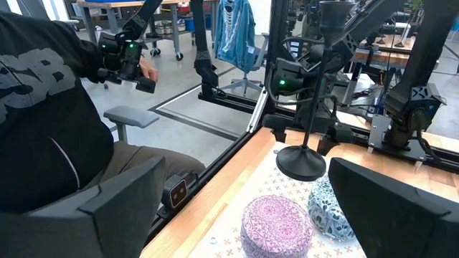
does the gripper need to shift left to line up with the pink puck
No.
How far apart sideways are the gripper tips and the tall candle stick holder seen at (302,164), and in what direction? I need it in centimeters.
Best guess: 8.6 cm right.
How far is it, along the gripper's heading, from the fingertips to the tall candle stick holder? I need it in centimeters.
The tall candle stick holder: 17.2 cm.
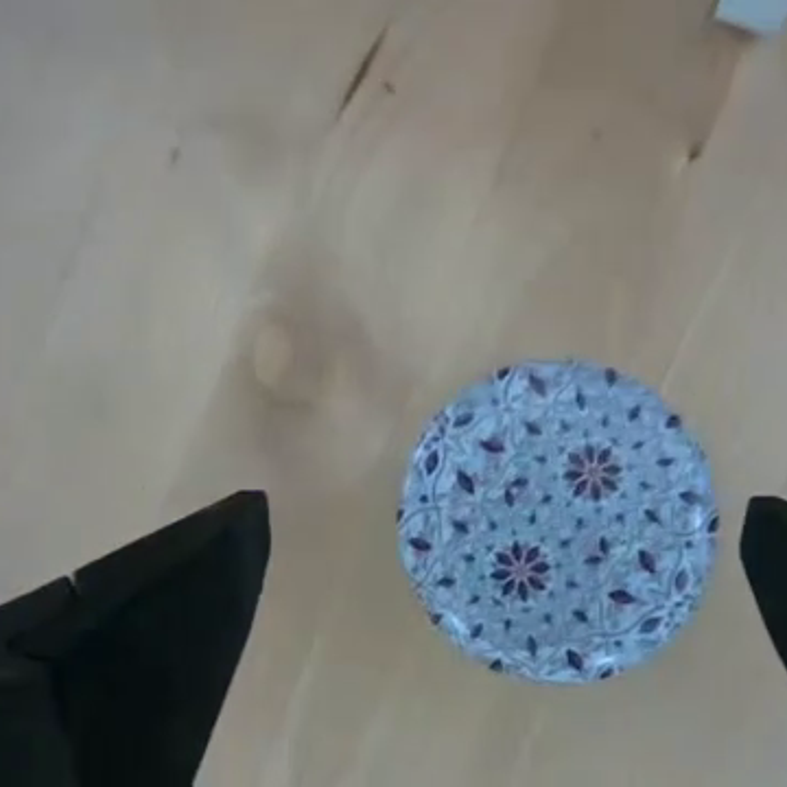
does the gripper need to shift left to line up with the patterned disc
No.
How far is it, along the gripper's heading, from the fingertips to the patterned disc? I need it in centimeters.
The patterned disc: 2.4 cm.
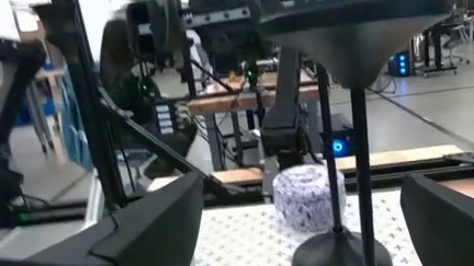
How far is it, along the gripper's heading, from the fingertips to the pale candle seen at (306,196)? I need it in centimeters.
The pale candle seen at (306,196): 14.7 cm.
